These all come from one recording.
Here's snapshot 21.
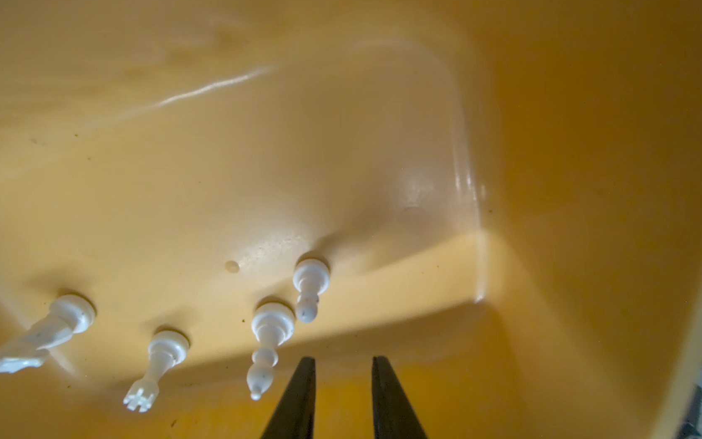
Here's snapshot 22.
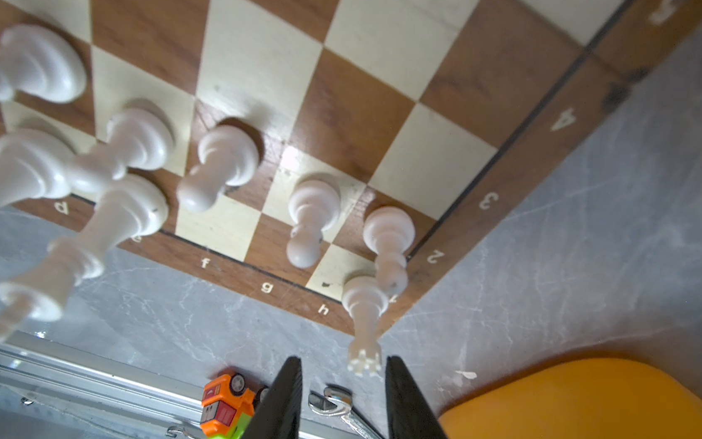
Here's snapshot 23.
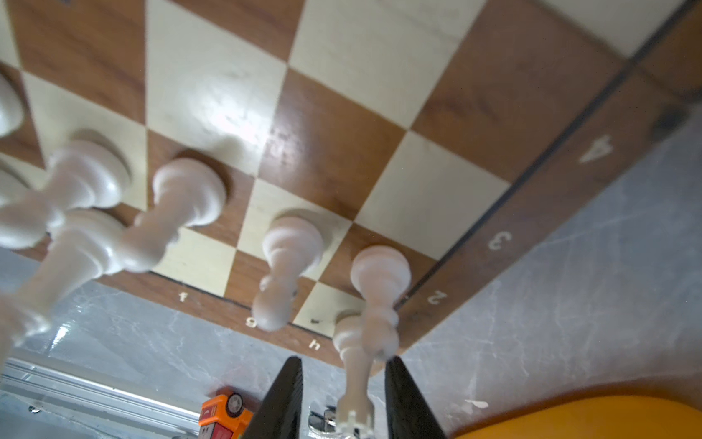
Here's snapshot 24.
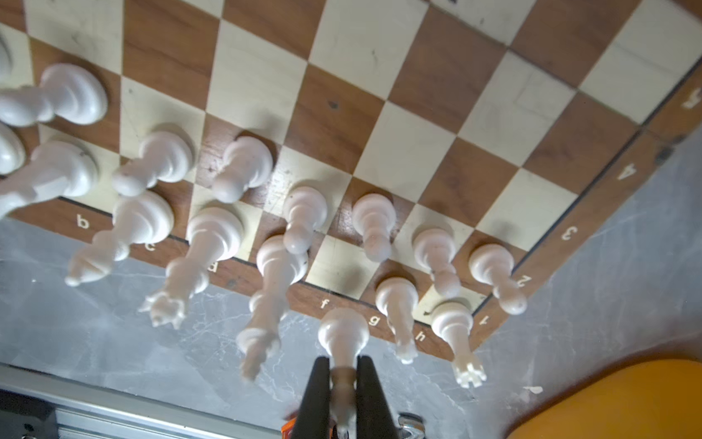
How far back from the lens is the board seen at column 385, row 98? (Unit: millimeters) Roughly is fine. The camera is 86mm from the board seen at column 385, row 98.
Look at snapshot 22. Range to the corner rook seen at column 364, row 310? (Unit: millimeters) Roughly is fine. Around 97mm.
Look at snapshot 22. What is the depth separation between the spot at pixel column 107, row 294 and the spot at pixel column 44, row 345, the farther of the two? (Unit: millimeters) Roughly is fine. Around 49mm deeper.
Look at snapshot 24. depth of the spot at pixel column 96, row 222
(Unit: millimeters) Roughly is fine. Its depth is about 108mm.
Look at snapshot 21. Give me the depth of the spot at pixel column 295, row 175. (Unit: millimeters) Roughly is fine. The camera is 105mm from the spot at pixel column 295, row 175.
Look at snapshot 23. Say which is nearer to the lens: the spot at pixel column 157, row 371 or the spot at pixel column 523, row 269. The spot at pixel column 523, row 269, I think.
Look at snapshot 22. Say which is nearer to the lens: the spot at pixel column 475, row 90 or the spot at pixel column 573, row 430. It's the spot at pixel column 475, row 90.
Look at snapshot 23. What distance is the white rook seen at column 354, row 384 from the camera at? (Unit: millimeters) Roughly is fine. Its depth is about 80mm.
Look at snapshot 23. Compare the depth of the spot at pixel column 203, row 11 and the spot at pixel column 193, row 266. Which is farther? The spot at pixel column 193, row 266 is the farther one.
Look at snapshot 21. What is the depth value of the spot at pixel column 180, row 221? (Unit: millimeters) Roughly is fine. Approximately 112mm.
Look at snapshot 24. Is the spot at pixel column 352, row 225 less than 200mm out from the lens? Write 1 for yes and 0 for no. 1
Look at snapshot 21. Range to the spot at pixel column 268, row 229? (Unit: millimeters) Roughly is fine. Roughly 114mm.
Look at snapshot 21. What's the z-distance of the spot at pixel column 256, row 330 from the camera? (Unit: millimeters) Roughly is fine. About 127mm.
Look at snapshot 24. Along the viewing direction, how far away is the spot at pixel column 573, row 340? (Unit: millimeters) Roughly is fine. 165mm from the camera.
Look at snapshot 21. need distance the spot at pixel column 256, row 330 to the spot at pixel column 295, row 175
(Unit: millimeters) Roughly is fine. Roughly 70mm.
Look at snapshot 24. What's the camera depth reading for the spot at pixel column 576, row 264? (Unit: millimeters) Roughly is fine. It's about 138mm away.
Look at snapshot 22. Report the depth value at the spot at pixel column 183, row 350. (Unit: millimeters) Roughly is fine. Approximately 179mm.
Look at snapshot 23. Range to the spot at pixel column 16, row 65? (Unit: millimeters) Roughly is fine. The spot at pixel column 16, row 65 sits about 55mm away.
